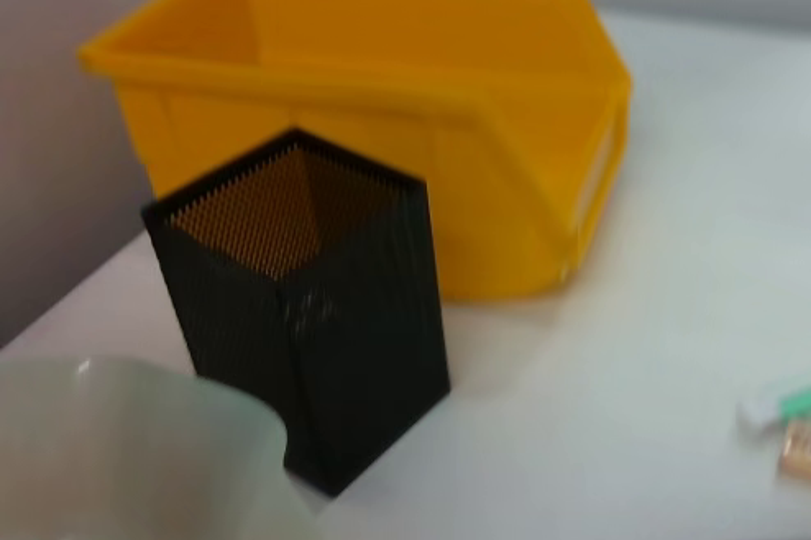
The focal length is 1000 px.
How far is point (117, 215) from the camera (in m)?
0.587
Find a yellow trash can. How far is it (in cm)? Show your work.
Location: (471, 30)
Edges: (118, 99), (625, 143)
Apparent span = sqrt((625 - 118)^2 + (143 - 99)^2) = 509 px
Physical span: about 23.8 cm
Distance = focal length * physical span / apparent span = 1000 * 23.8 / 509 = 46.8 cm
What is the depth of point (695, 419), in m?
0.402
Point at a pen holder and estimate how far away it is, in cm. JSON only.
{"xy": [283, 317], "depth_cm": 32.1}
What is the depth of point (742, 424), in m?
0.397
